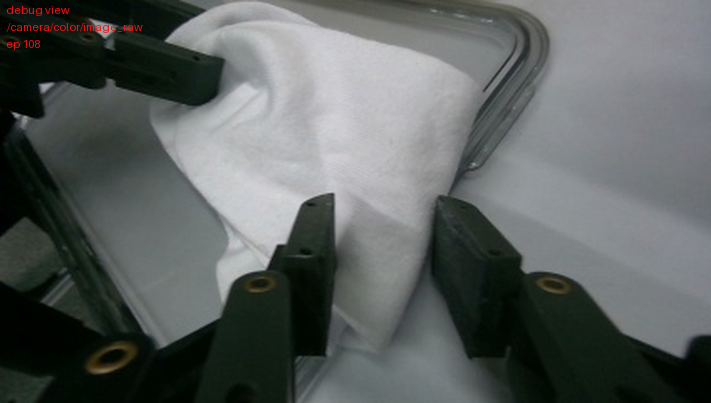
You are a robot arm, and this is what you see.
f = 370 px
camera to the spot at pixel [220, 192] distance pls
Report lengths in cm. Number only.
13.6
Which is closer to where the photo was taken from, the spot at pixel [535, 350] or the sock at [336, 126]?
spot at pixel [535, 350]
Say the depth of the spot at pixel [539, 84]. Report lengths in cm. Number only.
13.4
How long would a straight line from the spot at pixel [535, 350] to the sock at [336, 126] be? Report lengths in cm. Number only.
8.2
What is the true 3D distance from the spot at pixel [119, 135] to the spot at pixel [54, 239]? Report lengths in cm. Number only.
6.8
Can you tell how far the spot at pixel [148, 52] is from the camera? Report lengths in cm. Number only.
12.7
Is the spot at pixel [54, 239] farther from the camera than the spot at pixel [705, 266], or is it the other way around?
spot at pixel [54, 239]
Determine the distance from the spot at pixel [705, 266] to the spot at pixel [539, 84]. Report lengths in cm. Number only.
7.6
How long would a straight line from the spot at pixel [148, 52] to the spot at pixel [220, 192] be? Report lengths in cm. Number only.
5.4
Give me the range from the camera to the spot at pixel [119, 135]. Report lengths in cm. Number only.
21.4
